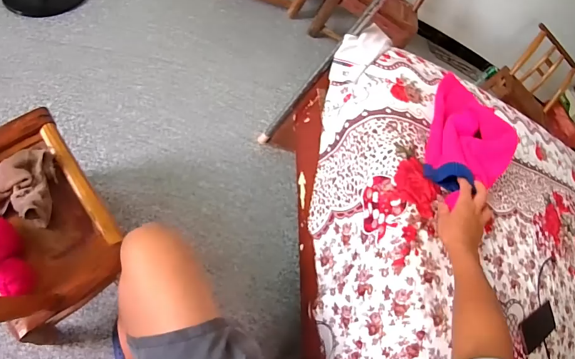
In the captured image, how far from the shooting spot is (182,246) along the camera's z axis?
0.525 metres

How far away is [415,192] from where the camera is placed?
0.681 meters

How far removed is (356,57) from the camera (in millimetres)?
824

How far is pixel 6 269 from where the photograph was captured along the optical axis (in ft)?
1.518

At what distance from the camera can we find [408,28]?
1.431 m

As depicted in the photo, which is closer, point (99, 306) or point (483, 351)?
point (483, 351)

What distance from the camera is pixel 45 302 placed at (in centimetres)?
48.0

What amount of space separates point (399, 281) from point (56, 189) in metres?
0.614

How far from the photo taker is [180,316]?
481 millimetres

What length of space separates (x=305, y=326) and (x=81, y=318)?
0.521 metres

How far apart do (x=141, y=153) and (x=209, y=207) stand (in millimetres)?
247

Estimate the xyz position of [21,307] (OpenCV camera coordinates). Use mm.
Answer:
(-375, 175, 428)

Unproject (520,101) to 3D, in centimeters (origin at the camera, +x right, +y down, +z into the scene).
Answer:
(120.0, -42.0, 169.6)

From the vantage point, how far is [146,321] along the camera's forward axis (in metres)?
0.481

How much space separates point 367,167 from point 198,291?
0.392 m

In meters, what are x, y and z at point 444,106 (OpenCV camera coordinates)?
(0.353, -0.169, 0.807)

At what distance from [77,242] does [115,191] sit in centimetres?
38.9

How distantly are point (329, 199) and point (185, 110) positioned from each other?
58.2 centimetres

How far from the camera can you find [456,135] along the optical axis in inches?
28.42
